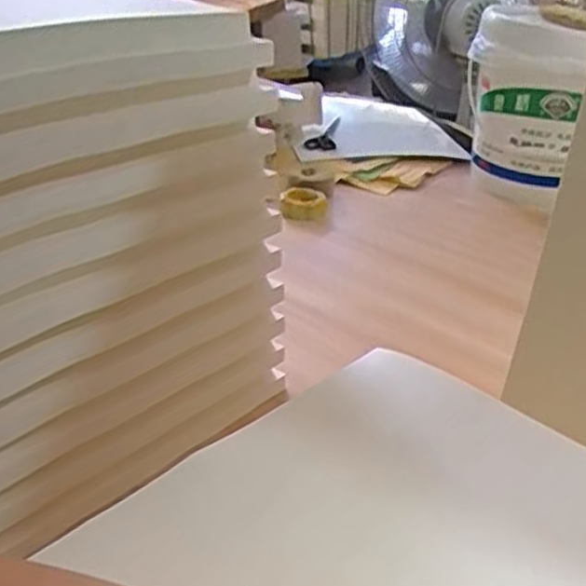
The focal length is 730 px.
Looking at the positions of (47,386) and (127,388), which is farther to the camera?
(127,388)

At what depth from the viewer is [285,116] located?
1227mm

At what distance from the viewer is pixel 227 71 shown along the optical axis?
0.552 m

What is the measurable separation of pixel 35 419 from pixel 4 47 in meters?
0.227

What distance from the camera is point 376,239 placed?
40.36 inches

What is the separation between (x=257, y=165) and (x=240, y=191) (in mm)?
26

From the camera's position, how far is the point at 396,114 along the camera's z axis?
149.2cm

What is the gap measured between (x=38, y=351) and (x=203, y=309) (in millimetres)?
139

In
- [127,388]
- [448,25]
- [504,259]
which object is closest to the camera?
[127,388]

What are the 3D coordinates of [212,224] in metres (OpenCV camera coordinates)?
(-0.058, -0.050, 0.564)

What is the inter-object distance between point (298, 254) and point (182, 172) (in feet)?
1.310

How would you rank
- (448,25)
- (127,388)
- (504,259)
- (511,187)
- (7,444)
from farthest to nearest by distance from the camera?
(448,25), (511,187), (504,259), (127,388), (7,444)

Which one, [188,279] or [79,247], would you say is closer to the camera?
[79,247]

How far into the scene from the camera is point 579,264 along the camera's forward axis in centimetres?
55.1

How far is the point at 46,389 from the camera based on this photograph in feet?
1.637

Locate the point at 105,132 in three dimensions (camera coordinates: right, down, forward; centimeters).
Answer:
(-11.3, -9.7, 48.3)

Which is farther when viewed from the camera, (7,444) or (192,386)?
(192,386)

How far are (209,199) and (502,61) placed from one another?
26.78 inches

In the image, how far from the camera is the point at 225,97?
0.556m

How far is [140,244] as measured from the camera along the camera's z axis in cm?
52.2

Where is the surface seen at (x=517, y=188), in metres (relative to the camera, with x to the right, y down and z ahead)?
(0.357, -0.165, 1.151)

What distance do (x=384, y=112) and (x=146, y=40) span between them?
3.433 ft

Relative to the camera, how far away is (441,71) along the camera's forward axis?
5.174 feet
